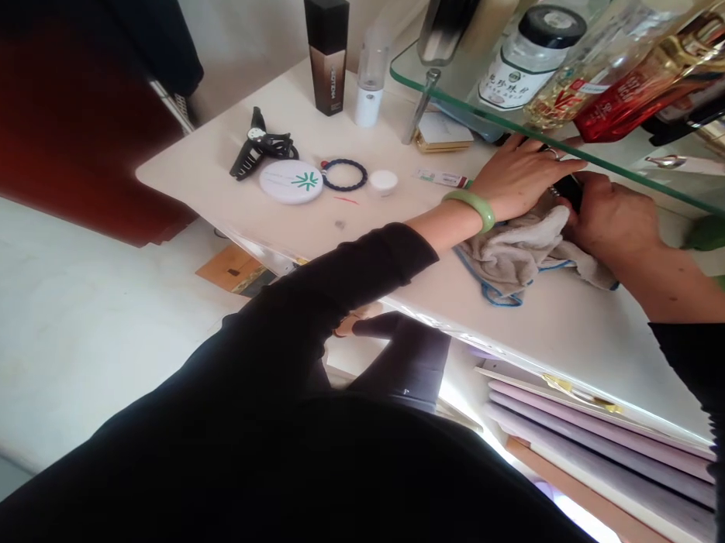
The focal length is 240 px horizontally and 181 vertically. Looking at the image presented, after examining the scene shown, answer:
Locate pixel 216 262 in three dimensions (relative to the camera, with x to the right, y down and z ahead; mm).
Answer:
(-465, -37, 762)

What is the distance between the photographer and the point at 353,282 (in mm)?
228

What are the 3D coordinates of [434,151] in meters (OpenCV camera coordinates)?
(0.101, -0.224, 0.343)

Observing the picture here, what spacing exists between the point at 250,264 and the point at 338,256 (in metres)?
0.655

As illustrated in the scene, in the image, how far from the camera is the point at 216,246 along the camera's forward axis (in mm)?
1089

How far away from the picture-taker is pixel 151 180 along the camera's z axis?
11.62 inches

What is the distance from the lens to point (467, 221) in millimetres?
245

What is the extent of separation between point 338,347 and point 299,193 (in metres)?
0.805

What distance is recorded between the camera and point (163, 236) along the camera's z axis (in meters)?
0.937

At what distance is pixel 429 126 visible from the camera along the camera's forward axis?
0.336 meters

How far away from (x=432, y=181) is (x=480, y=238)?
128 millimetres

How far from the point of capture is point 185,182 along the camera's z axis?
295 millimetres

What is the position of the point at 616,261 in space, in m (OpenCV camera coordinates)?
(0.278, -0.015, 0.267)

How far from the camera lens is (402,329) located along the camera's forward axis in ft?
1.900

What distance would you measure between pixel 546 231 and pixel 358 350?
0.824m

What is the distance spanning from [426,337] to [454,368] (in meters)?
0.611

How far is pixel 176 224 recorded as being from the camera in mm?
997

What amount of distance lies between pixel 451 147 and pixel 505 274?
0.243 m
